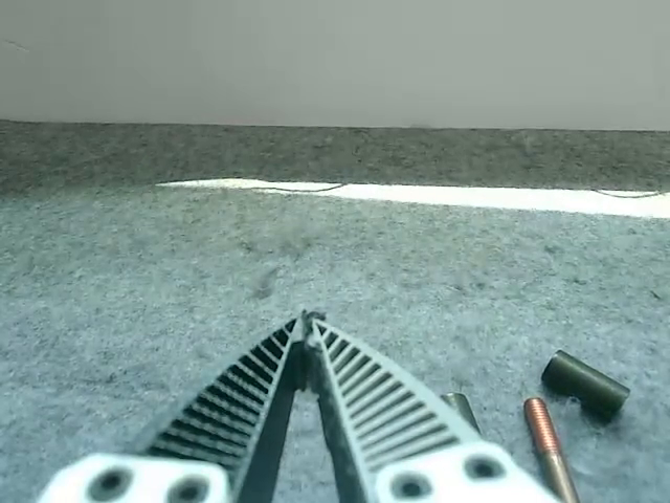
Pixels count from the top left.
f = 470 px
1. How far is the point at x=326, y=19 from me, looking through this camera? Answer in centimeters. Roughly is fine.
40cm.
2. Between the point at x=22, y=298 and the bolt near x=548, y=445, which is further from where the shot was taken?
The point at x=22, y=298.
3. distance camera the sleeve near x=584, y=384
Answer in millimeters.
220mm.
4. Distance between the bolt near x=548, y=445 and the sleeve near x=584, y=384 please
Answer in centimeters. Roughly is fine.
4cm.
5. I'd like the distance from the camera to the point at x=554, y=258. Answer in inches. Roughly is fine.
12in.
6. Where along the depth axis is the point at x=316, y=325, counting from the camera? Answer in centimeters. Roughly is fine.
13cm.
